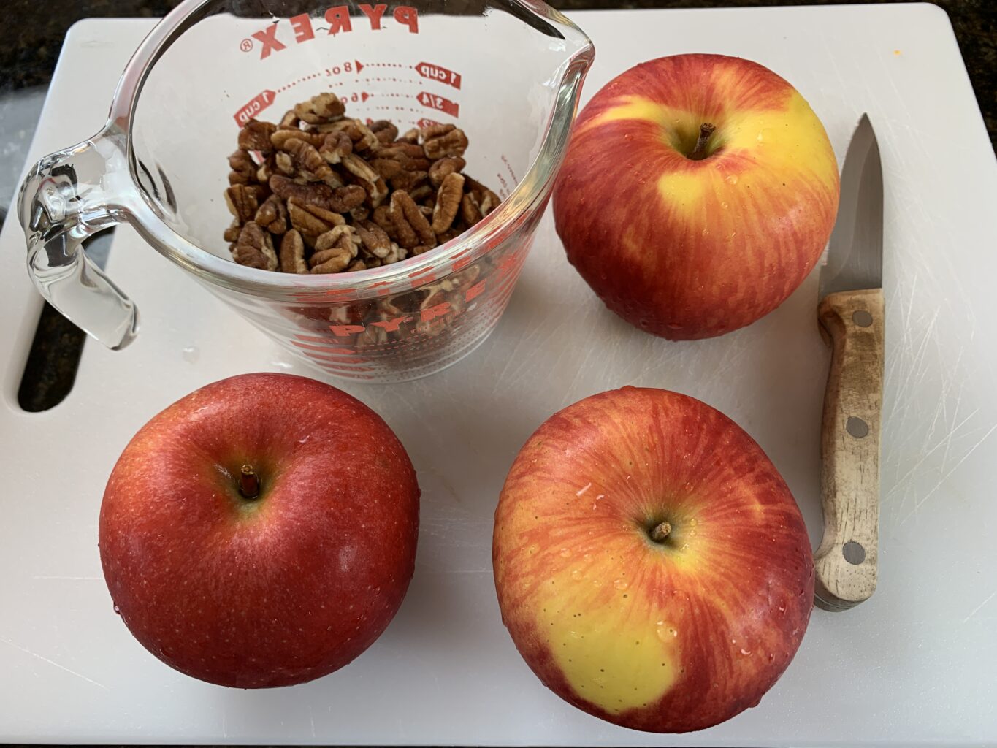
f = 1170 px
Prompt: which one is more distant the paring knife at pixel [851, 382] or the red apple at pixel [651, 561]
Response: The paring knife lies farther out.

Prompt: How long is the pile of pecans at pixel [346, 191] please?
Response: That's around 3.4 inches.

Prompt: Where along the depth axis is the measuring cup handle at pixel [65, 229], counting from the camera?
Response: Its depth is about 12.9 inches.

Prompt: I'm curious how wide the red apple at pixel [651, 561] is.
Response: About 3.3 inches across.

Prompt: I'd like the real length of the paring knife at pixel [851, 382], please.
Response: Looks like 6.3 inches.

